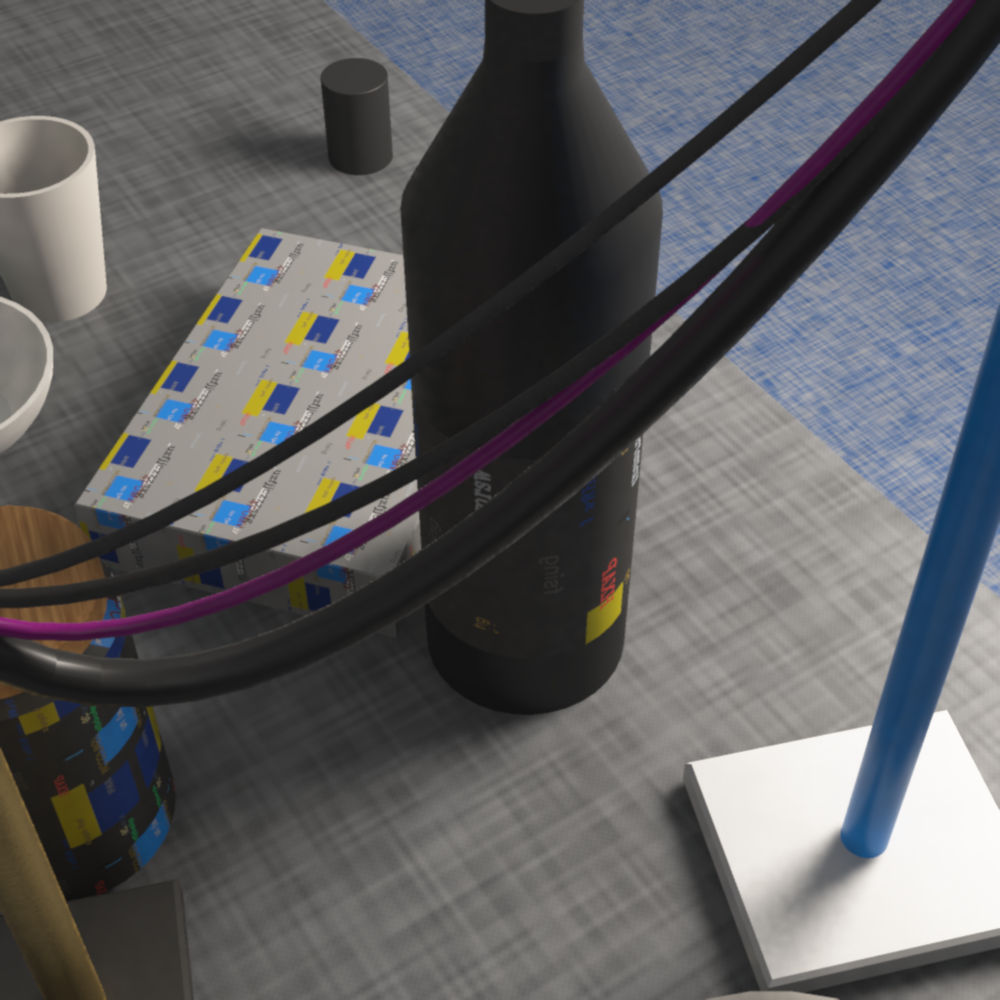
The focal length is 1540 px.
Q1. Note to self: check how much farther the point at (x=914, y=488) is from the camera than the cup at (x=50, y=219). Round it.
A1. 108 cm

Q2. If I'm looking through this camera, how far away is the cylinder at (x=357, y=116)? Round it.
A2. 89 cm

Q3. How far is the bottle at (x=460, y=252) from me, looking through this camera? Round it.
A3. 49 cm

